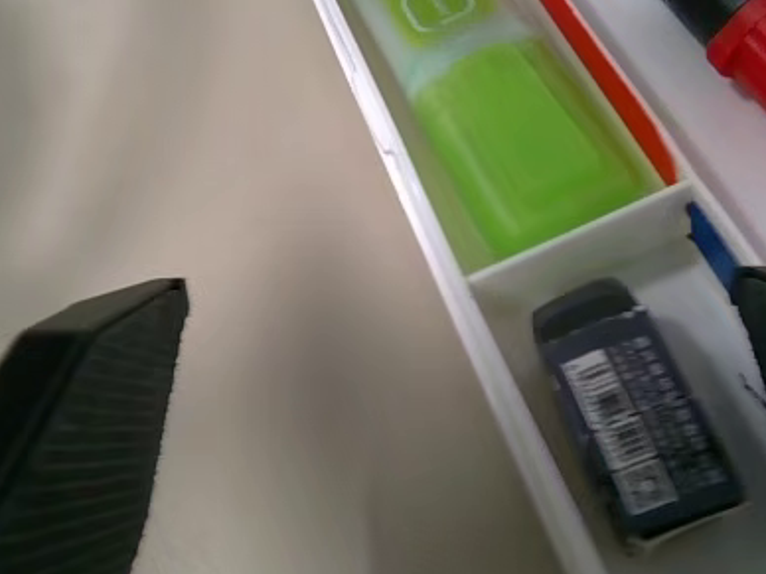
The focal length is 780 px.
Input: How much distance separates the camera from the small dark eraser-like block @ (638,421)?
Output: 10.5 centimetres.
Input: How long does the small dark eraser-like block @ (638,421) measure from end to end?
Output: 3.7 centimetres.
Input: To pick up the small dark eraser-like block @ (638,421), how wide is it across?
Output: 1.7 centimetres.
